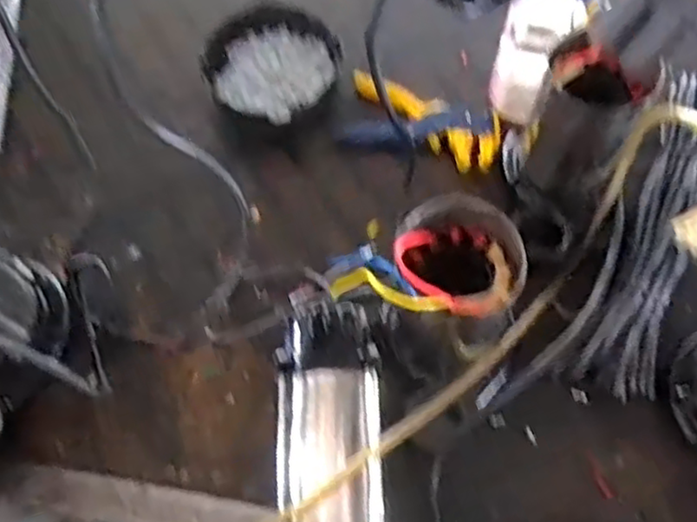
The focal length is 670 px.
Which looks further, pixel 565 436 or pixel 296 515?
pixel 565 436

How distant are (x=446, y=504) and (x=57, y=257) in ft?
1.461

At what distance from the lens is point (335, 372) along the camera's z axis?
1.798 feet

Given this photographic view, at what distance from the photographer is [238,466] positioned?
1.949 ft

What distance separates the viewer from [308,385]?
54.2 cm

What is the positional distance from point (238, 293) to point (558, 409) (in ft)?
1.028

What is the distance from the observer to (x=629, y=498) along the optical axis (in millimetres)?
571

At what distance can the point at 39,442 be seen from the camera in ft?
1.923

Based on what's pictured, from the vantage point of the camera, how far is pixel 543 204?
0.654 m

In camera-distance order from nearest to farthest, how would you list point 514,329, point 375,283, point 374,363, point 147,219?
point 375,283
point 374,363
point 514,329
point 147,219

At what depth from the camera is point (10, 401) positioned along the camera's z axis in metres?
0.580

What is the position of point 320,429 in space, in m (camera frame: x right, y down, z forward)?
(-0.022, 0.134, 0.534)

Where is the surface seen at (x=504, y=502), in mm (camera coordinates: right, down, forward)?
(134, 206, 572)

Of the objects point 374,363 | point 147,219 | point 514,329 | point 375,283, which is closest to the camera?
point 375,283

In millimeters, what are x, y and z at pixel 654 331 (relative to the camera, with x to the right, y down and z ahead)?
(267, 62, 584)

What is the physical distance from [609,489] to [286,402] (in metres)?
0.289

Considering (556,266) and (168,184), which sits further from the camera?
(168,184)

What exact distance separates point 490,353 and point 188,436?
0.278 m

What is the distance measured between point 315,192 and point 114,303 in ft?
0.764

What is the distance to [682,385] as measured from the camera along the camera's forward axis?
22.42 inches

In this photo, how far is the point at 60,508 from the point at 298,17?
53.1 cm

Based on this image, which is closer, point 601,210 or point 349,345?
point 349,345

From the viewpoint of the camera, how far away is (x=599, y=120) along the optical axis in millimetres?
586
